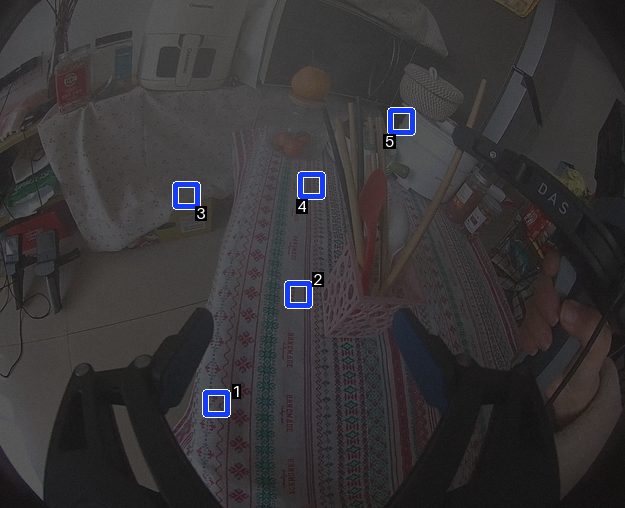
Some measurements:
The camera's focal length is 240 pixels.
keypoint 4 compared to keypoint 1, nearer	Keypoint 1.
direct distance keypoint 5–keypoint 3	73 centimeters.
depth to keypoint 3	54 centimeters.
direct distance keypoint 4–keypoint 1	38 centimeters.
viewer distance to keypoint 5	71 centimeters.
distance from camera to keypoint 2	29 centimeters.
